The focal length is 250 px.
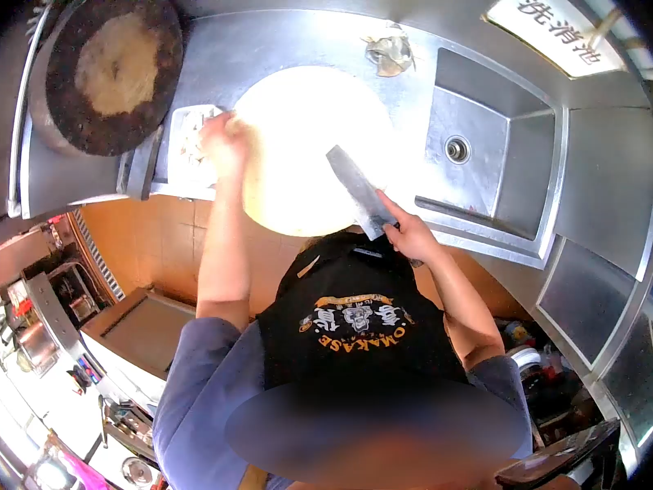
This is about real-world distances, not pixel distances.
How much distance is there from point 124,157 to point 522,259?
1.197 metres

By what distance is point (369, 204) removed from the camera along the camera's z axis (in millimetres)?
509

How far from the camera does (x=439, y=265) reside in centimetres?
42.3

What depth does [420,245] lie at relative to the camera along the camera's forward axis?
43.7 centimetres

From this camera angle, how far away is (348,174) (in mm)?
495

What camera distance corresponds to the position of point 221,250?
0.380 meters

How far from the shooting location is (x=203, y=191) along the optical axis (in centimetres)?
56.0

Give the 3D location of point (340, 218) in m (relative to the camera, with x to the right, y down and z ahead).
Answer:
(0.031, -0.057, 0.544)

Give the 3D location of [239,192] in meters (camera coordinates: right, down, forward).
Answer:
(-0.152, -0.093, 0.414)

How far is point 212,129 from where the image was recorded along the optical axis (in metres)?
0.383

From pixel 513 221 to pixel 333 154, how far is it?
27.83 inches

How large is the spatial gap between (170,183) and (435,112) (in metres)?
0.886

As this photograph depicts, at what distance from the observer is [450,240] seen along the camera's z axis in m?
0.595

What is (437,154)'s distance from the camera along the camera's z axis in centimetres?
79.1

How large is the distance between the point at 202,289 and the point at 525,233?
0.964 m

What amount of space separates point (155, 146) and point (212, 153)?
1.023ft

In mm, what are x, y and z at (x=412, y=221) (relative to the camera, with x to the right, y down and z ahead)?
(161, -45, 451)
